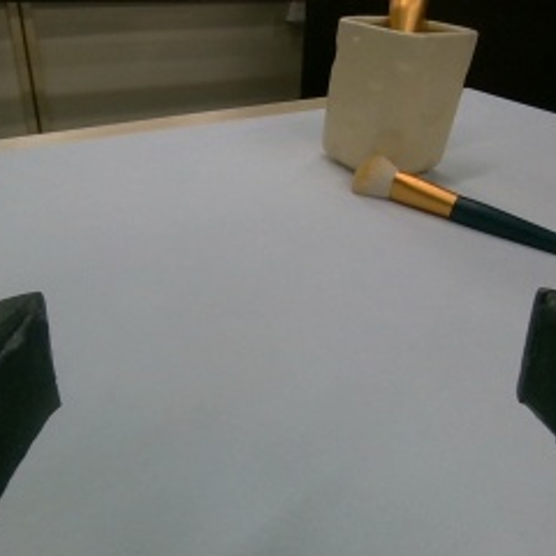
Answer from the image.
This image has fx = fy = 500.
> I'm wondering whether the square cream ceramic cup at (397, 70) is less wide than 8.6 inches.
yep
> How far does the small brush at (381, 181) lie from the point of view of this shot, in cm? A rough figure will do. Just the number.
37
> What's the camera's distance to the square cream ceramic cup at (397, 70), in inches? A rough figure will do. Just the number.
14
